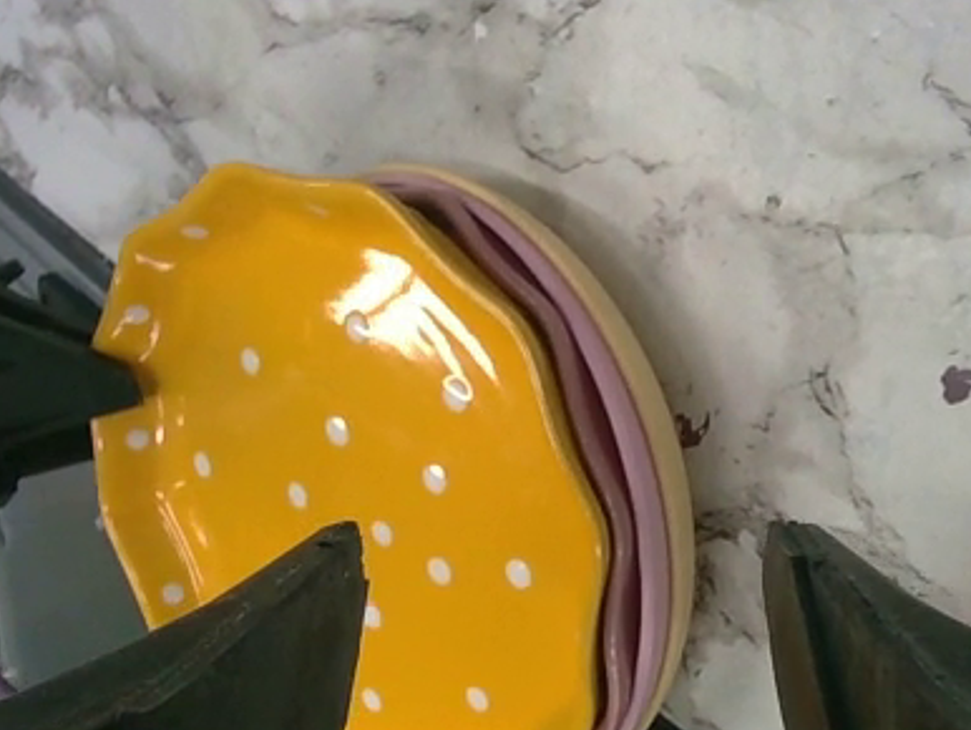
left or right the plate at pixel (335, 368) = left
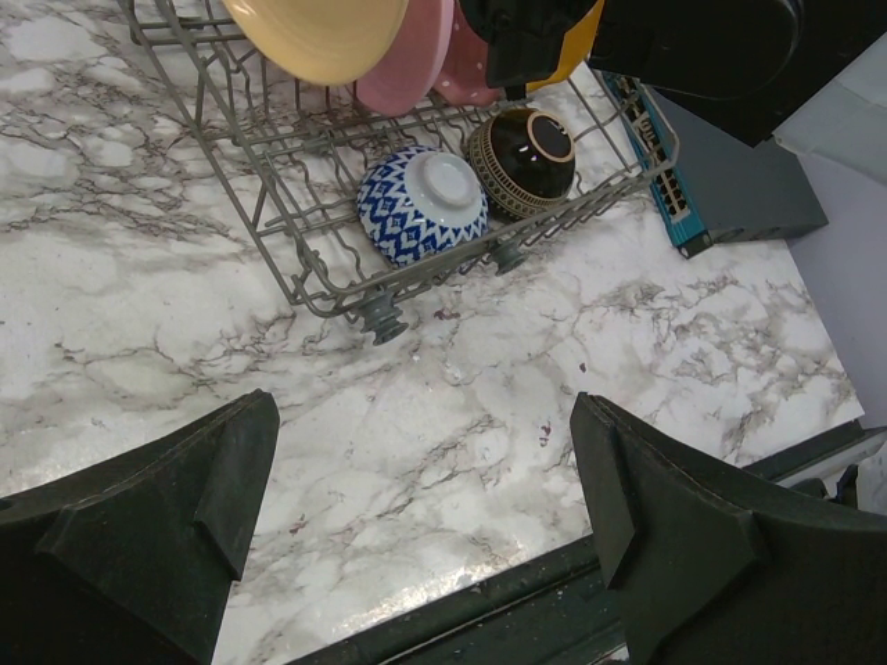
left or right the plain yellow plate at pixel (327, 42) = left
